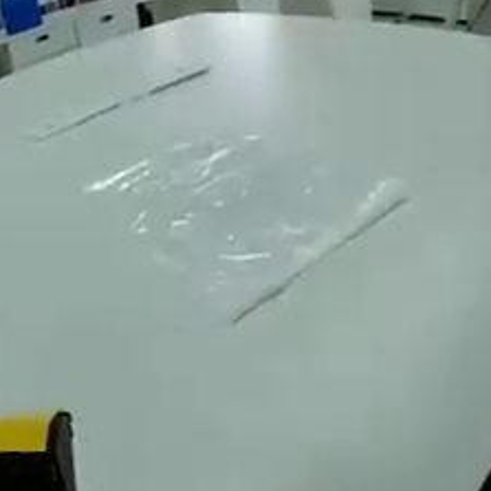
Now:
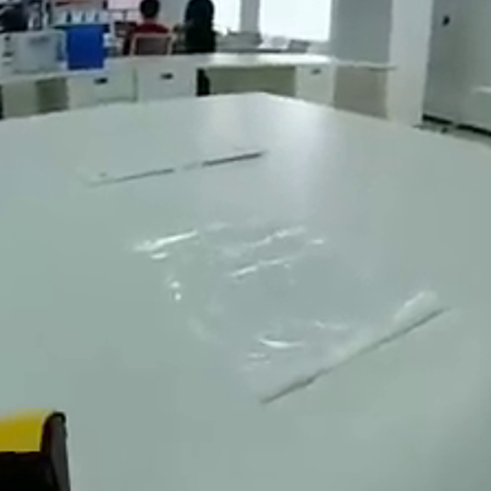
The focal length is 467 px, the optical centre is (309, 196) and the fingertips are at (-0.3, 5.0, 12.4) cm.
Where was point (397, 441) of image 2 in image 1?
[379, 341]
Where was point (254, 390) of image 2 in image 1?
[223, 311]
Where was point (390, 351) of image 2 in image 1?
[359, 246]
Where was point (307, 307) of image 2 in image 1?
[268, 215]
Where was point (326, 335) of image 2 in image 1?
[291, 241]
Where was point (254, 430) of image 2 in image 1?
[228, 353]
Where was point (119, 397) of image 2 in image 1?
[96, 349]
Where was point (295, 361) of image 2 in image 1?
[262, 272]
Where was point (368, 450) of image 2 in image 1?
[350, 355]
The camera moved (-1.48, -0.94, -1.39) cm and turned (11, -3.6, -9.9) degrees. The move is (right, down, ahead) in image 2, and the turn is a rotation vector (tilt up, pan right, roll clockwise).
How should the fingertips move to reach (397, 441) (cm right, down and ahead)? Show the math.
Same point in image 1: (379, 341)
Lens distortion: too large to triangulate
Depth by eye ≈ 22.4 cm
Right of the camera ≈ 4.7 cm
Down from the camera ≈ 13.2 cm
Offset = (right, down, depth) - fingertips = (4.7, 13.2, 22.4) - (-0.3, 5.0, 12.4) = (5.0, 8.2, 10.0) cm
Would the fingertips close on that exact spot? no
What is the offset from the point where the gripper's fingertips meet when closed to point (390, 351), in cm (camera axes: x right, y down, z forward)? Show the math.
Same point in image 1: (359, 246)
Lens distortion: too large to triangulate
Depth by eye ≈ 30.1 cm
Right of the camera ≈ 5.5 cm
Down from the camera ≈ 10.5 cm
Offset = (right, down, depth) - fingertips = (5.5, 10.5, 30.1) - (-0.3, 5.0, 12.4) = (5.8, 5.5, 17.7) cm
Would the fingertips close on that exact spot? no
